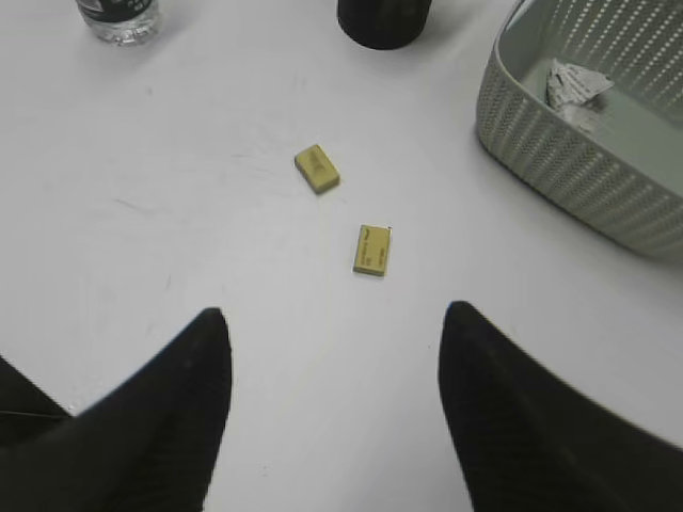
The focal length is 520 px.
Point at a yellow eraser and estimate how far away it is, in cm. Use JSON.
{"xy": [314, 164], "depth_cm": 37.4}
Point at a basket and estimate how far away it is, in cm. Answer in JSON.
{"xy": [617, 178], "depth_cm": 31.4}
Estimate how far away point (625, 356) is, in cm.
35.1
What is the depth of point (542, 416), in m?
0.076
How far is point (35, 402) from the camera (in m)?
0.326
